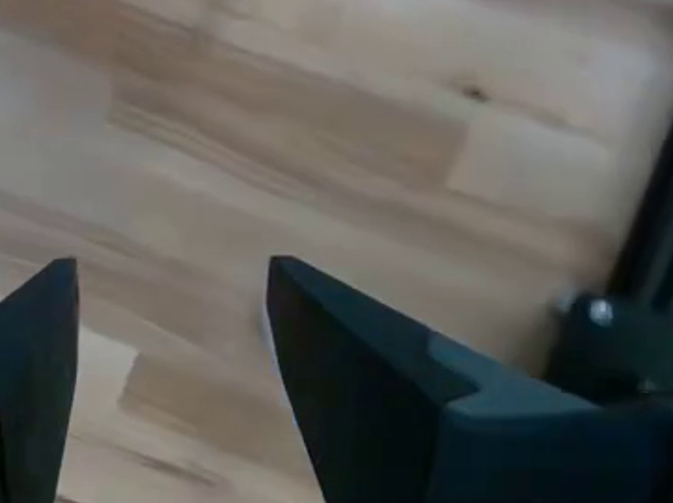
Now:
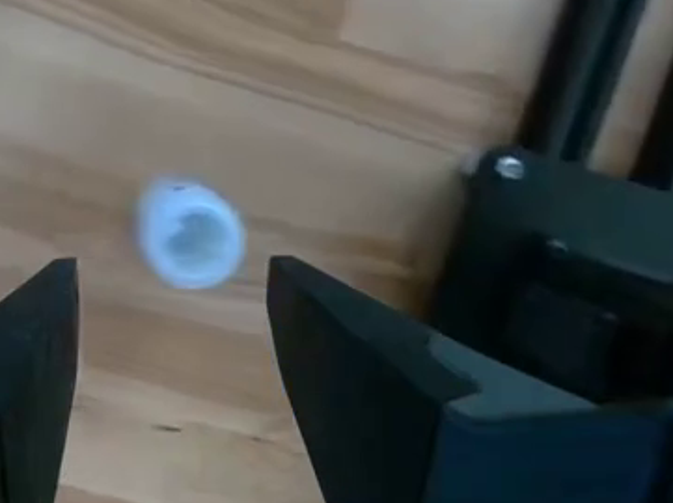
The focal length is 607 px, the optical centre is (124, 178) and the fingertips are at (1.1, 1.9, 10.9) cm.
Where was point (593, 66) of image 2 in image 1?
out of view
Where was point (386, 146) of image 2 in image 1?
[488, 282]
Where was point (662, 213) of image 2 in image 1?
out of view
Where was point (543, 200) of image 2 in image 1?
[633, 343]
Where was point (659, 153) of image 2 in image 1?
out of view
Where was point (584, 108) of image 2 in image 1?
out of view
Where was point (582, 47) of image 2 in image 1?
out of view
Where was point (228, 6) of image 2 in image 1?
[352, 156]
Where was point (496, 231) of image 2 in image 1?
[587, 369]
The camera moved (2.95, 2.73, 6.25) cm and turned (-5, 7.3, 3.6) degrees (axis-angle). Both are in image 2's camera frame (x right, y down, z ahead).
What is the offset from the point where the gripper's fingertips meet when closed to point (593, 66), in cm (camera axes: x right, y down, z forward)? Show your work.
In image 1: out of view, so can't triangulate
Depth by eye ≈ 24.7 cm
Right of the camera ≈ 19.3 cm
Down from the camera ≈ -4.6 cm
From the fingertips = (right, down, depth) − fingertips = (19.3, -4.6, 24.7) − (1.1, 1.9, 10.9) = (18.2, -6.5, 13.8) cm
Between the fingers? no
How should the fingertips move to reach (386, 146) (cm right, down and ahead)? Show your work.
In image 1: (488, 282)
Lens distortion: small
With the camera's turn undone = (488, 282) rotated by (5, -7.3, -3.6) degrees = (391, 204)
Disparity in y = 204 − 146 = 58 px
Pixels from centre = 204 − 178 = 26 px
Depth = (focal length × move down − pixels from centre × move ahead) / disparity = (607 × 2.73 − 26 × 6.25) / 58 = (1657.11 − 162.5) / 58 = 1494.61 / 58 = 25.8 cm
Right of the camera = (x − centre x) × depth / focal length = (386 − 124) × 25.8 / 607 = 11.1 cm
Down from the camera = (y − centre y) × depth / focal length = (146 − 178) × 25.8 / 607 = -1.4 cm
From the fingertips = (right, down, depth) − fingertips = (11.1, -1.4, 25.8) − (1.1, 1.9, 10.9) = (10.0, -3.3, 14.9) cm
Between the fingers? no
